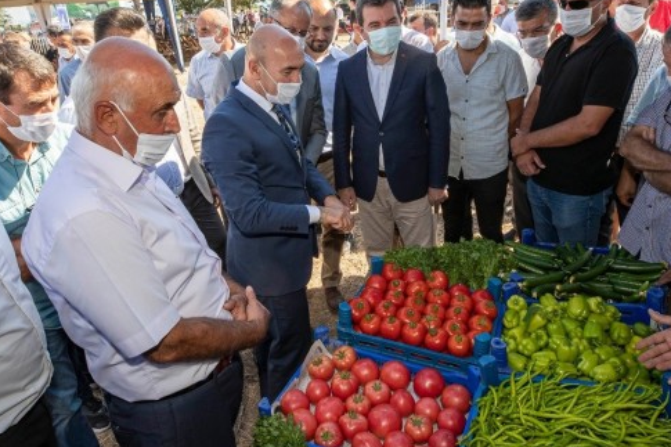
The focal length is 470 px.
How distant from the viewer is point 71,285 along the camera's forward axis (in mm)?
1667

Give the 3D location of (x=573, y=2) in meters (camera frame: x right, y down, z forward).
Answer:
(1.82, -1.69, 3.40)

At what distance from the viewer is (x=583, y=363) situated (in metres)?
2.24

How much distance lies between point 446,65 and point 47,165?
3.30 metres

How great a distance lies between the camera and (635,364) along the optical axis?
223 centimetres

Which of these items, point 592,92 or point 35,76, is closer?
point 35,76

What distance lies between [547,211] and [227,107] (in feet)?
9.43

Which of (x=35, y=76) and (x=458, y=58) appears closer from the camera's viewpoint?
(x=35, y=76)

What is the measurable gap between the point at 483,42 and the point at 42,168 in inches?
139

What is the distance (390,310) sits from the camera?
284 centimetres

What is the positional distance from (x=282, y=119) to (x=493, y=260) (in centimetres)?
165

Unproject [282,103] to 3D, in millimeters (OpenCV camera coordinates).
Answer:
(-311, -732, 2800)

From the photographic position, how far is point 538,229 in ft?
13.8

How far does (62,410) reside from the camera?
2.88m

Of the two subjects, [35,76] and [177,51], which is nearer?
[35,76]

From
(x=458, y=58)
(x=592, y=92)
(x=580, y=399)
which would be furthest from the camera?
(x=458, y=58)

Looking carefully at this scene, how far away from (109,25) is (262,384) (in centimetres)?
306

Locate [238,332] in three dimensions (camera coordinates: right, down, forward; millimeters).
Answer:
(-398, 447, 2020)

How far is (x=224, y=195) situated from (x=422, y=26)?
6.41 metres

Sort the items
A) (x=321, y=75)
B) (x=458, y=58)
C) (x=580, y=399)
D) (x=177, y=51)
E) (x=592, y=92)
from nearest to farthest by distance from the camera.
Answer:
(x=580, y=399)
(x=592, y=92)
(x=458, y=58)
(x=321, y=75)
(x=177, y=51)

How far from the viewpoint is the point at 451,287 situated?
3088 millimetres

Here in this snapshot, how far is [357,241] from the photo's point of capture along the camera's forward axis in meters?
6.14

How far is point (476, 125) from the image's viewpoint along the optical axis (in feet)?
13.7
